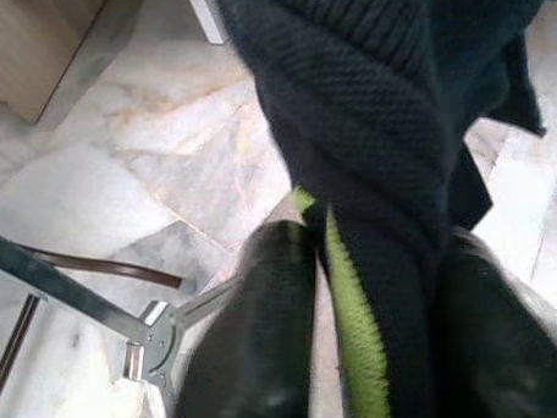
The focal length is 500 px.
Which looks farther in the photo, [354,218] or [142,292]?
[142,292]

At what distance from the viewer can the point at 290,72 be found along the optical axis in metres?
0.06

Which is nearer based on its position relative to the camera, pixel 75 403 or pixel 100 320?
pixel 100 320

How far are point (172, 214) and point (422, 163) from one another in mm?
922

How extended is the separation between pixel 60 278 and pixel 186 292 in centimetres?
46.7

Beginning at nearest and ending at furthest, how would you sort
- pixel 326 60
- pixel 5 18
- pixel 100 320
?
pixel 326 60 < pixel 100 320 < pixel 5 18

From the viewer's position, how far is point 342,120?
0.06 m

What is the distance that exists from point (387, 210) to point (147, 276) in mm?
806

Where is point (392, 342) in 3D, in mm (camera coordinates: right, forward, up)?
(14, 59, -16)

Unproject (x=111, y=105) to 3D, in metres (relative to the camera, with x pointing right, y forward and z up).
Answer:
(-0.361, 1.121, 0.226)

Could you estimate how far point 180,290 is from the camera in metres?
0.88

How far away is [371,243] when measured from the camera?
61 millimetres

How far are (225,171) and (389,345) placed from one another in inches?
36.52

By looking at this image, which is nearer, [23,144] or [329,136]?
[329,136]

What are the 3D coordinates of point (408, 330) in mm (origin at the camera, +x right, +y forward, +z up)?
(16, 60, -15)

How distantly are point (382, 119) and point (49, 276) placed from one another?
0.41m

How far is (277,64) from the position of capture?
62 millimetres

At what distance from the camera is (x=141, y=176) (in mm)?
1015

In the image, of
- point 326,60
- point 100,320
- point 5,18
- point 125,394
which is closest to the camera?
point 326,60

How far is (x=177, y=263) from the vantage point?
90.8 centimetres

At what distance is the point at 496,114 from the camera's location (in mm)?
127

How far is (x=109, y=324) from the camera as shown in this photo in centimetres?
45.6

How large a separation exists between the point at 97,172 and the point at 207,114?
9.92 inches
